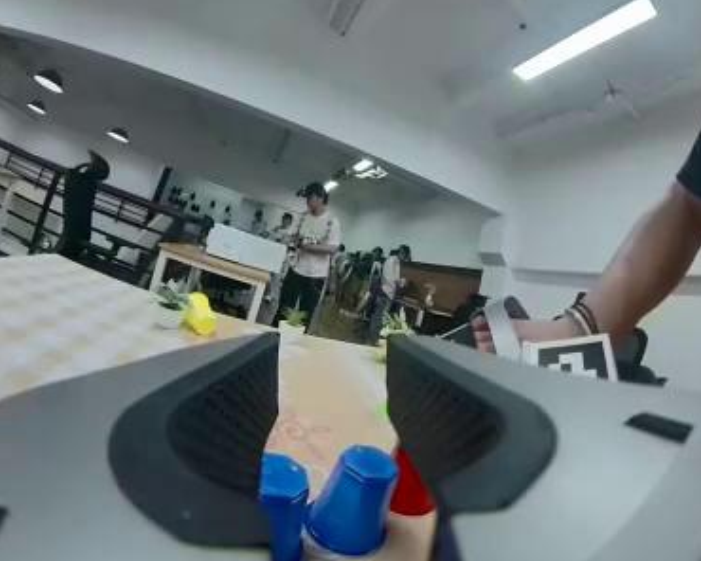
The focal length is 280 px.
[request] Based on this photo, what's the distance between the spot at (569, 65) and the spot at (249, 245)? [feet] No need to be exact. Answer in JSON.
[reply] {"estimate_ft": 11}
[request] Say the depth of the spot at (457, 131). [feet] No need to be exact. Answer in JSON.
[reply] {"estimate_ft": 10}
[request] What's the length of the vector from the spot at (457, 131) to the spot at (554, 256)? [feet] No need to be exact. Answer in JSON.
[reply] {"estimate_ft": 6}
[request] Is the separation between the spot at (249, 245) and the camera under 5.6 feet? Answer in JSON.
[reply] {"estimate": false}
